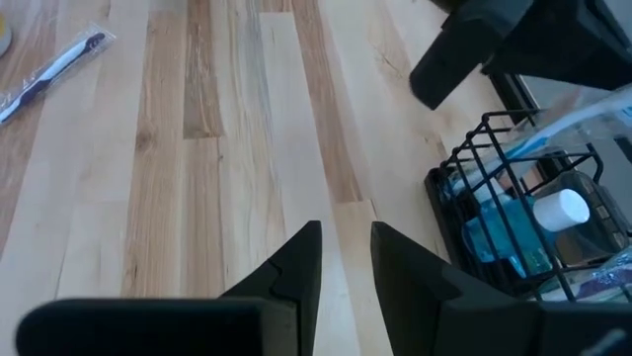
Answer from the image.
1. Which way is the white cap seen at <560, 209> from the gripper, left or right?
Right.
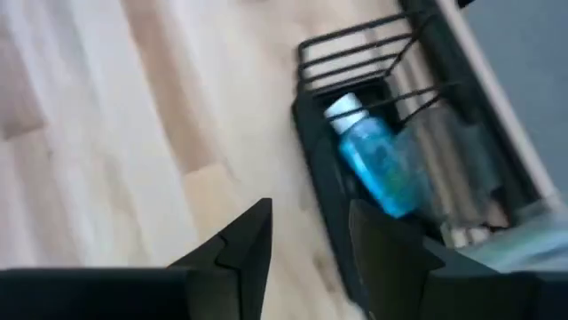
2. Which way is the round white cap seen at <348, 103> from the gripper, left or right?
Right.
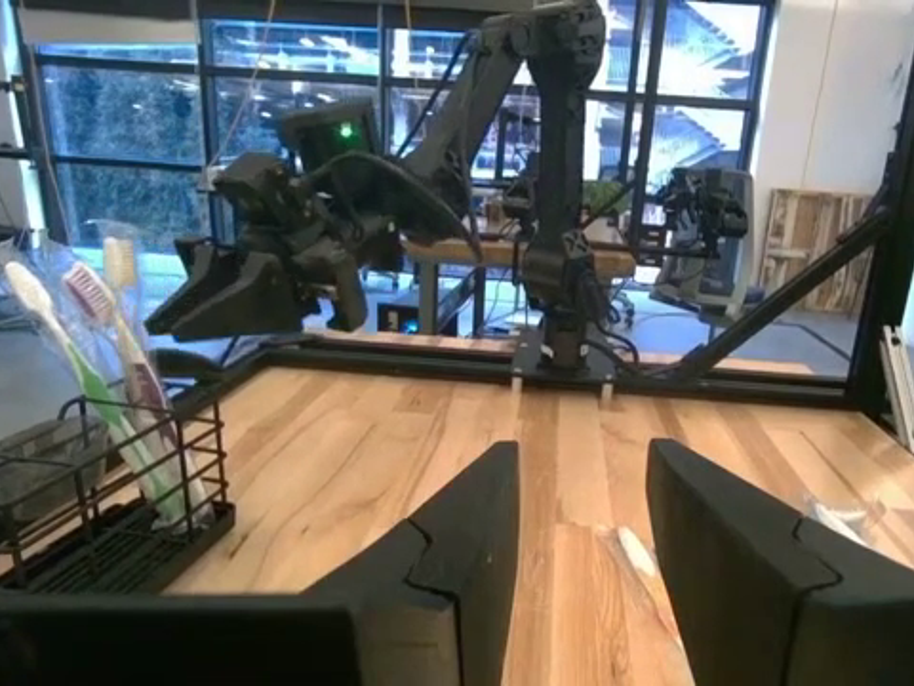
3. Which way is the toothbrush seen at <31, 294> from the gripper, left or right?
Left.
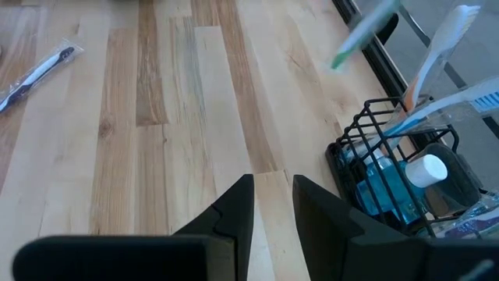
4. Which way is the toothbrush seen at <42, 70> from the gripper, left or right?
Left.
